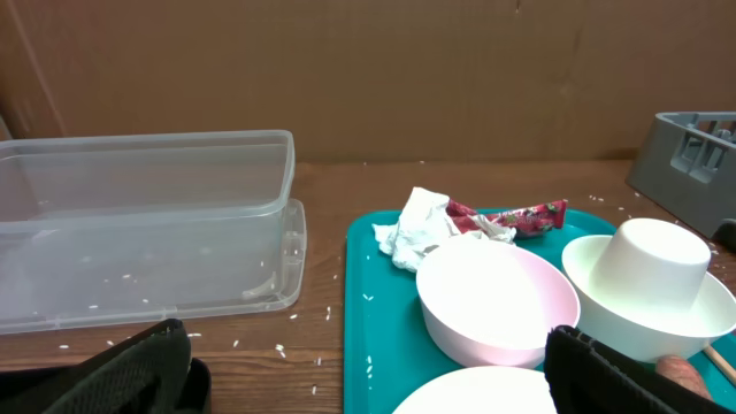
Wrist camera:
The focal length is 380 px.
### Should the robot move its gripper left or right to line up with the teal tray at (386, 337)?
Right.

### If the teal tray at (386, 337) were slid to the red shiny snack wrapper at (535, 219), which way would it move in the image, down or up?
Up.

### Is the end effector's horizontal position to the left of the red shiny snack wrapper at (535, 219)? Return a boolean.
True

